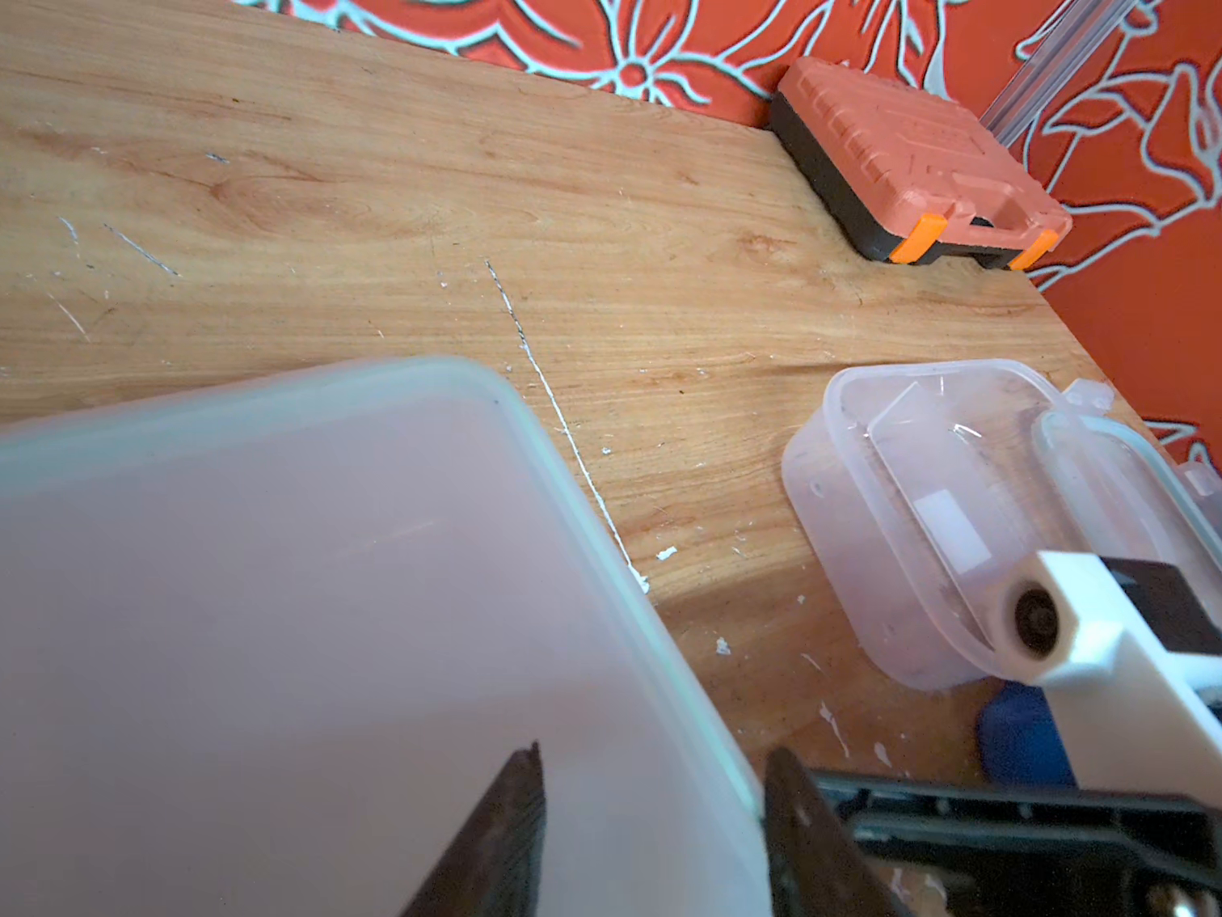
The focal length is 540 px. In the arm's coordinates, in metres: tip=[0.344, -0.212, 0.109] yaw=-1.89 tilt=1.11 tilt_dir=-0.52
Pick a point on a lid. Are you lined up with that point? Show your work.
Lid: pixel (257, 722)
Where the gripper would land if it went straight down: (527, 816)
Offset right in the picture ~ -0.080 m
Offset up in the picture ~ 0.020 m
Picture right, in the arm's axes = (cos(yaw), sin(yaw)) = (cos(-1.89), sin(-1.89)) = (-0.314, -0.949)
Picture up, in the arm's axes = (-sin(yaw), cos(yaw)) = (0.949, -0.314)
Move = offset right * picture right + offset up * picture up = -0.080 * (-0.314, -0.949) + 0.020 * (0.949, -0.314) = (0.044, 0.070) m
New position = tip + move = (0.344, -0.212) + (0.044, 0.070) = (0.388, -0.142) m
Length of the move = sqrt(0.044**2 + 0.070**2) = 0.083 m
Lined up (within 0.02 m)? 0.083 >= 0.02, so no
